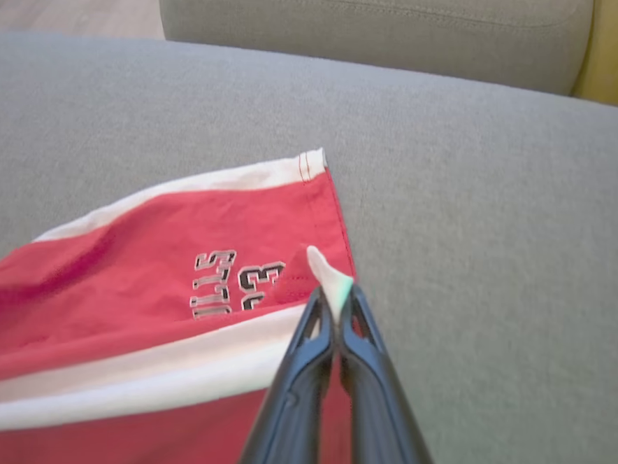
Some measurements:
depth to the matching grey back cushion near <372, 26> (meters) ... 0.417
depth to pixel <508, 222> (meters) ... 0.211
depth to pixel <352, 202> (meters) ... 0.242
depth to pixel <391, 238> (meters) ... 0.222
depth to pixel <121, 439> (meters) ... 0.155
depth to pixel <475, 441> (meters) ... 0.161
